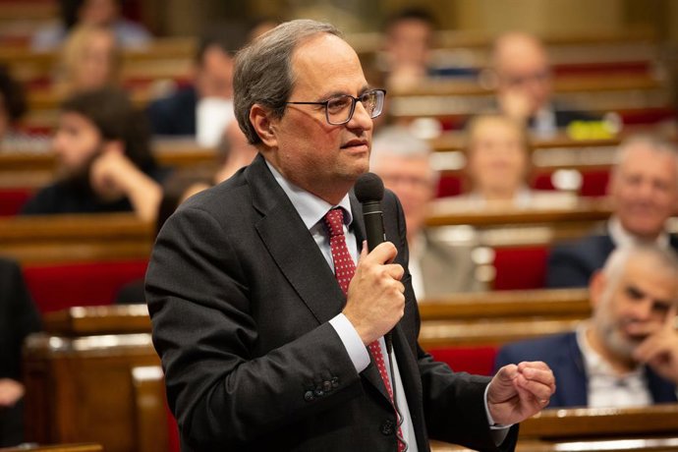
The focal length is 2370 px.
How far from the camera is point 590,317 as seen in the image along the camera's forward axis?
601 cm

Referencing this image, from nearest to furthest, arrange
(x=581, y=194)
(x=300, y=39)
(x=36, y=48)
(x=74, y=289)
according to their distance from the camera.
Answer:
(x=300, y=39), (x=74, y=289), (x=581, y=194), (x=36, y=48)

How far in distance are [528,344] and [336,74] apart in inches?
98.0

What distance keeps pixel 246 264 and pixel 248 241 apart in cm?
4

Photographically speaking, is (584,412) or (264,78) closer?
(264,78)

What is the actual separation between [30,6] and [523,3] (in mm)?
3721

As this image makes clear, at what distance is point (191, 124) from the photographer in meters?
10.5

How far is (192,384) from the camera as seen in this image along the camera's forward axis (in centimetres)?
271

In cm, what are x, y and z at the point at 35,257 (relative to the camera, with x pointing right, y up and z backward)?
(-90, -9, -702)

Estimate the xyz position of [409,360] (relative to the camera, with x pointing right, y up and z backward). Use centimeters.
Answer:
(9, -17, -302)

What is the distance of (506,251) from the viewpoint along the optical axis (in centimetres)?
743

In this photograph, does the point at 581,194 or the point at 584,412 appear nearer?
the point at 584,412

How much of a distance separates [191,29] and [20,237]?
32.5 feet

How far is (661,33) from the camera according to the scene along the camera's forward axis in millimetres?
14078

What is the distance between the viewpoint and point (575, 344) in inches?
210

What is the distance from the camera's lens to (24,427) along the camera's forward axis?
5.32 m

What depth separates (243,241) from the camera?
2.86m

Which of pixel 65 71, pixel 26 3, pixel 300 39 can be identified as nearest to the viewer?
pixel 300 39

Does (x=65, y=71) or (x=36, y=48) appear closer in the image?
(x=65, y=71)

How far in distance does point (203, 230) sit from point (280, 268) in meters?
0.10

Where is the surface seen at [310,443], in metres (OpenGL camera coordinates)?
(-0.03, -0.26, -2.79)

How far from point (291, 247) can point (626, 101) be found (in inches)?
372

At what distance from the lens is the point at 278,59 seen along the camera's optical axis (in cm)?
289
